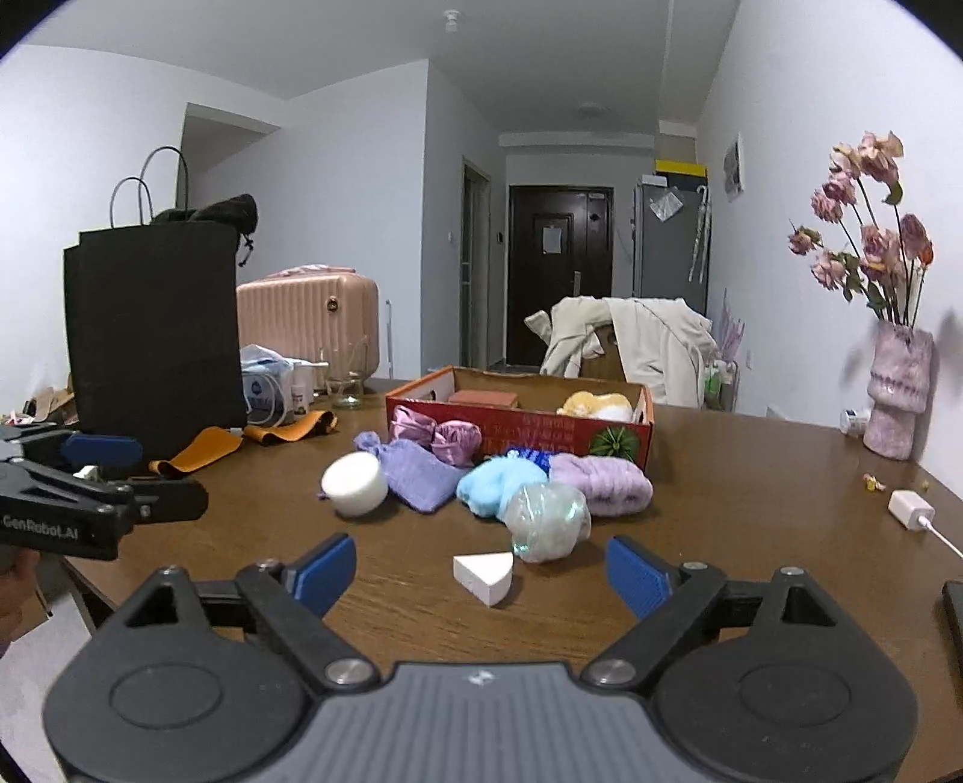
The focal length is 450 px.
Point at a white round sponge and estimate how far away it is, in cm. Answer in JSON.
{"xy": [354, 491], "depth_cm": 39.1}
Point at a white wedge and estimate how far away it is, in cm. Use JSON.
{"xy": [485, 576], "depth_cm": 29.5}
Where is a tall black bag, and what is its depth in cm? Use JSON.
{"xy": [154, 326], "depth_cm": 45.3}
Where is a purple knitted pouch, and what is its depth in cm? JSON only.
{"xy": [422, 473], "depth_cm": 44.6}
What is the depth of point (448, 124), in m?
2.89
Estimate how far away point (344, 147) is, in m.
2.73
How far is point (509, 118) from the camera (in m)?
3.62
